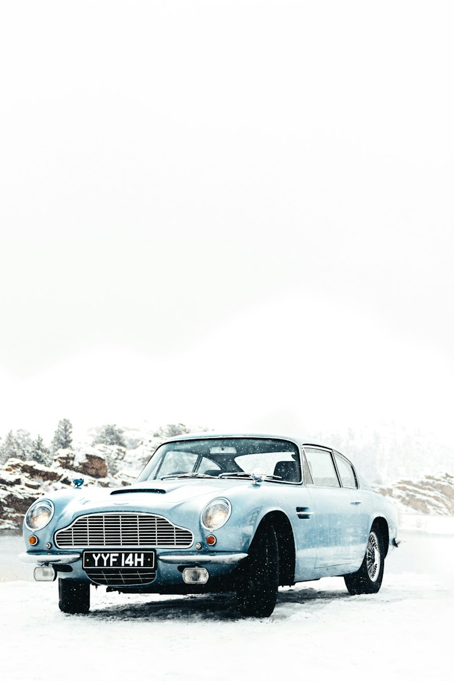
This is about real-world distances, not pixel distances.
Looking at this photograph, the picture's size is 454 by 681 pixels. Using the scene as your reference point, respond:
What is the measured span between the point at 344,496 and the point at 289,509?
157cm

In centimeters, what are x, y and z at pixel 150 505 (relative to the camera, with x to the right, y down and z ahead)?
(-61, 130, 759)

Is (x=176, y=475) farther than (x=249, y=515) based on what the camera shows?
Yes

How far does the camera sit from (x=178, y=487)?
8.23m

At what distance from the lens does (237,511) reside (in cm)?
755

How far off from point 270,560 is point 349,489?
2.46 meters

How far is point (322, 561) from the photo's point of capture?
8941 mm

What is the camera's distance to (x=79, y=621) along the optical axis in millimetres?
7548

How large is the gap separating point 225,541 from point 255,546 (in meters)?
0.35

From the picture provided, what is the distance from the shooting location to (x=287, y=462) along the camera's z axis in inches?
358

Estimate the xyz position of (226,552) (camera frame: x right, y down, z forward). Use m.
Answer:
(-0.01, 1.63, 7.40)

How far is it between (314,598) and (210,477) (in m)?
1.95

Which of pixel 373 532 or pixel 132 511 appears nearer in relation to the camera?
pixel 132 511

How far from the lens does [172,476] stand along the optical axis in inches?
358

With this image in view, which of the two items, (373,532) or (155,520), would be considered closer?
(155,520)

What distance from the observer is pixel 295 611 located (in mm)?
8328

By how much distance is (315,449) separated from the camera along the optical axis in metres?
9.69

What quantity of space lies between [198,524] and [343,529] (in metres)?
2.47

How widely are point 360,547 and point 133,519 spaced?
322 cm

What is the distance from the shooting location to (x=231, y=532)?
7.43m

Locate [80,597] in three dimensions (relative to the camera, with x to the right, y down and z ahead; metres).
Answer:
(-1.24, 2.19, 8.17)
